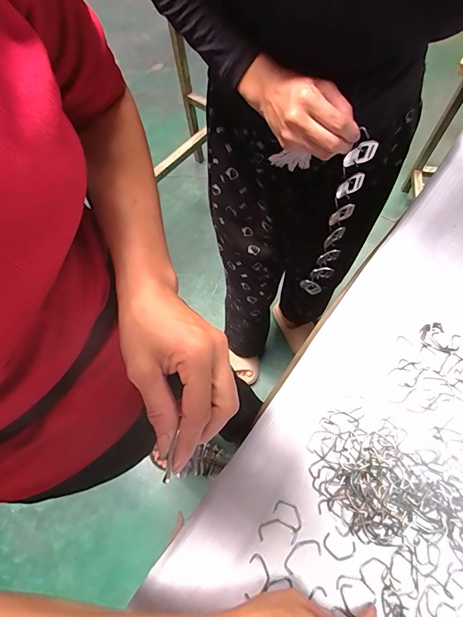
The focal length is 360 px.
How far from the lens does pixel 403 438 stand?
39.2cm

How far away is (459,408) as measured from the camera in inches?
15.82

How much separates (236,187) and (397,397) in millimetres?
387

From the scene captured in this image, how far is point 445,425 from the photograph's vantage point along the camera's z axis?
39.5cm

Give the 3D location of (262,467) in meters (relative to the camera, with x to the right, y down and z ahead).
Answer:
(0.035, 0.168, 0.393)

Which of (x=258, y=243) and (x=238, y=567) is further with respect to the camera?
(x=258, y=243)

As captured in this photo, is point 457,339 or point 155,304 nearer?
point 155,304

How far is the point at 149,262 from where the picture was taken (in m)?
0.283

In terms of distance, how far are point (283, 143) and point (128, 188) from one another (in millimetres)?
167

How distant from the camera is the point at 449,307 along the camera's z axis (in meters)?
0.444

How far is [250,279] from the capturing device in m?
0.721

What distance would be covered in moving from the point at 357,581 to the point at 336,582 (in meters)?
0.020

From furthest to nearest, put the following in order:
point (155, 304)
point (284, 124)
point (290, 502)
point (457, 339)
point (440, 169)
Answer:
point (440, 169) → point (457, 339) → point (290, 502) → point (284, 124) → point (155, 304)

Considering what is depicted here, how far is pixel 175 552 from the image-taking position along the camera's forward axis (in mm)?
374

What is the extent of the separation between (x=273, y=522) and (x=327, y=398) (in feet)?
0.449

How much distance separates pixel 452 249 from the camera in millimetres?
481

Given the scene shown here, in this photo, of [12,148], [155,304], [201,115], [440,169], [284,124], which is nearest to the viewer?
[12,148]

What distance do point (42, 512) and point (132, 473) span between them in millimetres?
238

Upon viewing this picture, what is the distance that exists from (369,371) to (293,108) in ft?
0.987

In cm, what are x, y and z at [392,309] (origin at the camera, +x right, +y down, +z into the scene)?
(21.1, 0.0, 45.5)

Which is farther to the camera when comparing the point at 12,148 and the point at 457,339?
the point at 457,339

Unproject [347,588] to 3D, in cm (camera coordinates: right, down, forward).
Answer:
(11.1, 26.2, 34.9)

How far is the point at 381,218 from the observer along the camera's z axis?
4.734 feet
